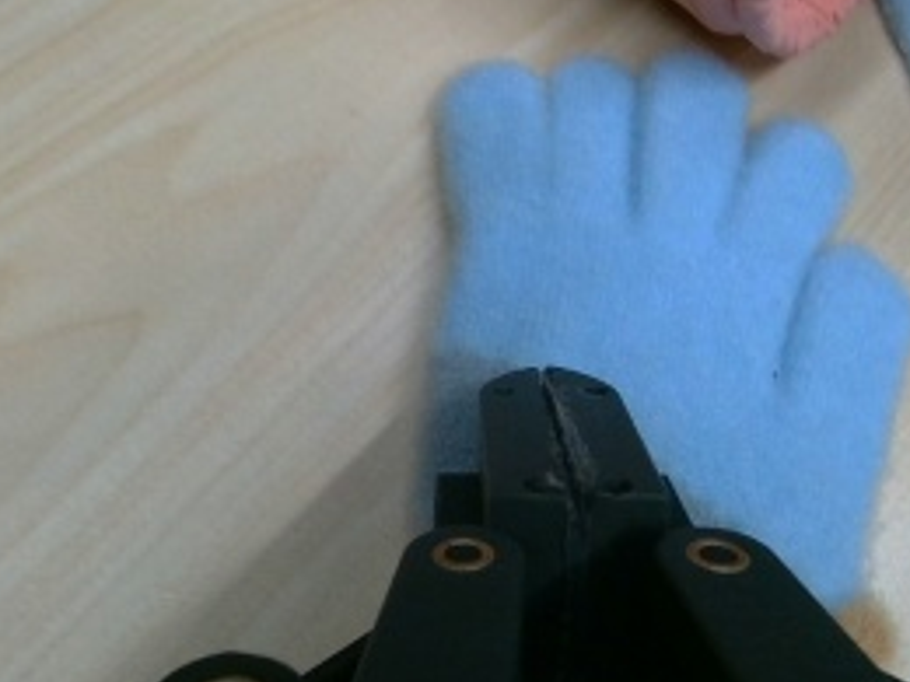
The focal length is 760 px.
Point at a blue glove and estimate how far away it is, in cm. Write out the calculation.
Position in the image: (642, 218)
Edges: (457, 264), (906, 361)
Size in pixels = sqrt((906 - 457)^2 + (361 - 264)^2) = 459 px
True size ≈ 7.7 cm
Depth = focal length * true size / size in pixels = 760 * 7.7 / 459 = 12.7 cm
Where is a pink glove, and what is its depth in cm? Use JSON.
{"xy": [778, 5], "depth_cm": 12.7}
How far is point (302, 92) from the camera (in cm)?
13.8
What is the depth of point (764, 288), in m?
0.12
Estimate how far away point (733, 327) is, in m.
0.11
